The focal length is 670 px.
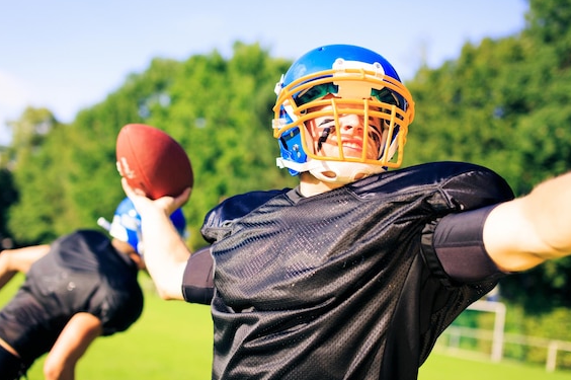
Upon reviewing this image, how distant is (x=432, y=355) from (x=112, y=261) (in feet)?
50.9

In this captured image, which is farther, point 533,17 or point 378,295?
point 533,17

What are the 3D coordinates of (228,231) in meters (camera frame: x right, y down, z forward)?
(-0.19, 0.14, 2.27)

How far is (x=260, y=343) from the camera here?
193 cm

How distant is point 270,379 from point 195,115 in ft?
140

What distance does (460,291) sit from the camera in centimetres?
183

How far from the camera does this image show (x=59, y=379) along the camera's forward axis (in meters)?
4.23

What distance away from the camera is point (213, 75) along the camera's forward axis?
1753 inches

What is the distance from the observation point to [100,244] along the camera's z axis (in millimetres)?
4811

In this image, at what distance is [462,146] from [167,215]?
2626 centimetres

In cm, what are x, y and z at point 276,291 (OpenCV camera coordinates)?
(-2, 28, 190)

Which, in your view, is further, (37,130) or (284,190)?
(37,130)

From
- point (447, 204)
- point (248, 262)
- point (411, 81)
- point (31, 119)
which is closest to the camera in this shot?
point (447, 204)

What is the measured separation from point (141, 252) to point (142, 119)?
155 feet

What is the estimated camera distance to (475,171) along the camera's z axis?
175 cm

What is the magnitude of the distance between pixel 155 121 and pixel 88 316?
42531 millimetres

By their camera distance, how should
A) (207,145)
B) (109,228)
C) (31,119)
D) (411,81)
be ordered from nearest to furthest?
(109,228)
(411,81)
(207,145)
(31,119)

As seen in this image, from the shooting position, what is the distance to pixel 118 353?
40.2ft

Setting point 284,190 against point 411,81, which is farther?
point 411,81

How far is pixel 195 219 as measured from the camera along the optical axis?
43483mm

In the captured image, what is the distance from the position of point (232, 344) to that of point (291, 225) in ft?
1.34

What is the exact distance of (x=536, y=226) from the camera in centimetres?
139

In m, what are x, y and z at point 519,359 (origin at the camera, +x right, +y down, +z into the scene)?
(7.31, 5.28, 20.97)
